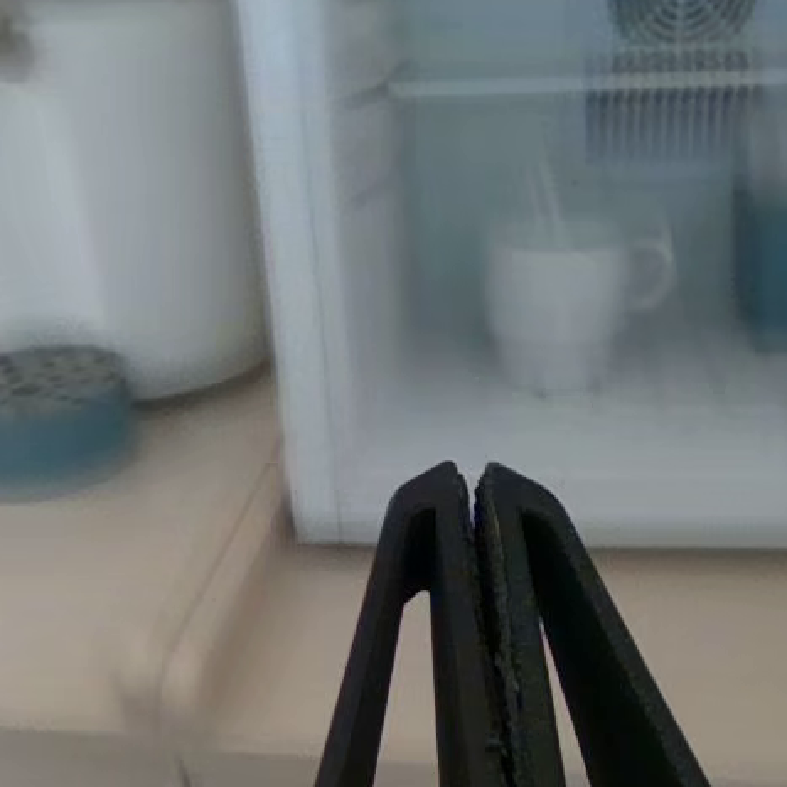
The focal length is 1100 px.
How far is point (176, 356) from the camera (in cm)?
69.8
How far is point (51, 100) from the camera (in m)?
0.611
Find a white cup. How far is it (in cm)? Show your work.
Position in the image: (575, 277)
Edges: (580, 218), (580, 391)
Size in pixels = 391 - 218 = 173 px
Physical size ≈ 8.8 cm
Depth = focal length × physical size / size in pixels = 1100 × 8.8 / 173 = 56.0 cm
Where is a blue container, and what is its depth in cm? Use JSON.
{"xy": [29, 420], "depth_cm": 60.1}
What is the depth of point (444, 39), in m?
0.607
